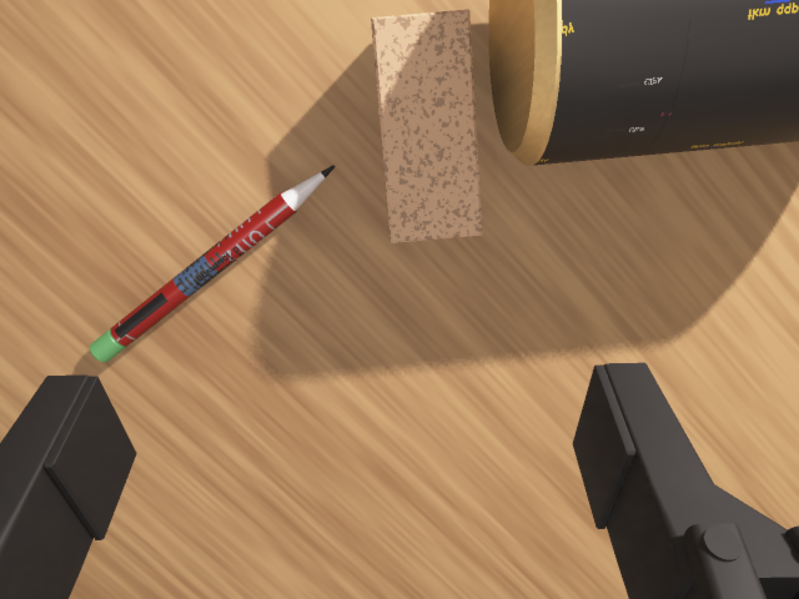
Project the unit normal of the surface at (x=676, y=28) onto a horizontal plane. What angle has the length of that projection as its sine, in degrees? 11 deg.
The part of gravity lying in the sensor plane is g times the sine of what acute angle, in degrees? 12 deg.
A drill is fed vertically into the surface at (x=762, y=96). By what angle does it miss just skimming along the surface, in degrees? 49 deg.
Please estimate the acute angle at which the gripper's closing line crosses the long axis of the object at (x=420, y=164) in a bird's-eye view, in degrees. 86 deg.
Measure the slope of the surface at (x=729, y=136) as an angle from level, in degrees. 67 deg.
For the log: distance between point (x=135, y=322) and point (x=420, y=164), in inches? 4.3 inches.
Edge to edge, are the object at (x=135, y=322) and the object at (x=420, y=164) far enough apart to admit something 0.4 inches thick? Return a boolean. True
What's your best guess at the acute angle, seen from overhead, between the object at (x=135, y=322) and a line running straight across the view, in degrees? 37 deg.
